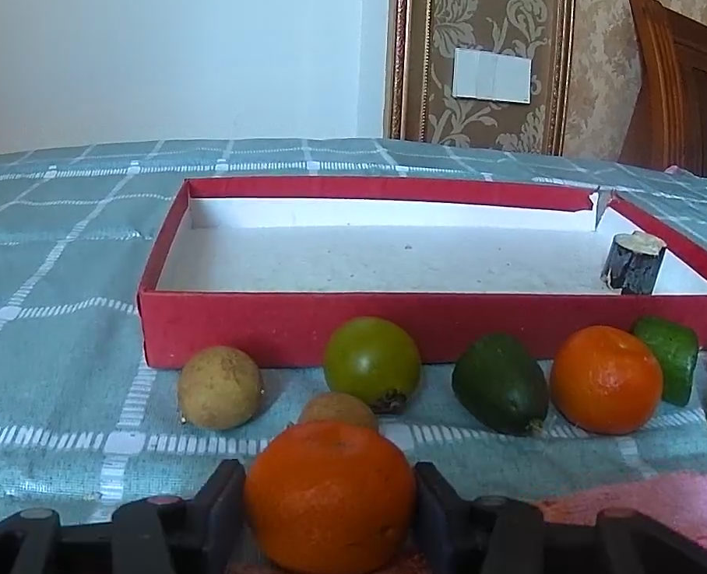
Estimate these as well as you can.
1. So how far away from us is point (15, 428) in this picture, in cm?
roughly 17.7 centimetres
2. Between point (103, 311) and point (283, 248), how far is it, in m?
roughly 0.119 metres
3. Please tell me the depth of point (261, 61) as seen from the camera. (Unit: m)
roughly 0.907 metres
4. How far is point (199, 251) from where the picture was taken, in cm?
roughly 33.7 centimetres
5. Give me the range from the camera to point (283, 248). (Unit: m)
roughly 0.347 metres
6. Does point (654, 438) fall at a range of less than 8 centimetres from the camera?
no
